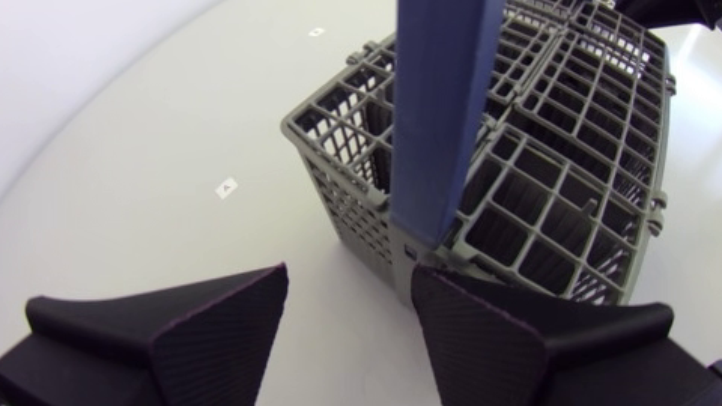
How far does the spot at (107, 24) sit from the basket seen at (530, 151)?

0.586 m

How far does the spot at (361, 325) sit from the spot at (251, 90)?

0.265 m

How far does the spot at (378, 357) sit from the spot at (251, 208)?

0.149 m

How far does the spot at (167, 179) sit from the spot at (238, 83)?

0.137 m

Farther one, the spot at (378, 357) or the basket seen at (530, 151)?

That would be the spot at (378, 357).

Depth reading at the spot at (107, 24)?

The depth is 0.371 m.

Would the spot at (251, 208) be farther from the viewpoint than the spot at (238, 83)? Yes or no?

no

